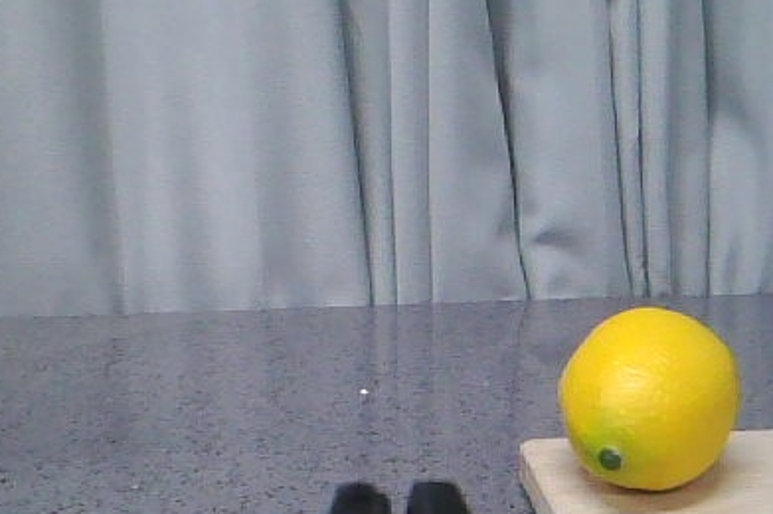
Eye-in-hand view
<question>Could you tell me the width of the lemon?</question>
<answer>Around 6.9cm.</answer>
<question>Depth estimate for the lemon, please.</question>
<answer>Around 35.9cm.</answer>
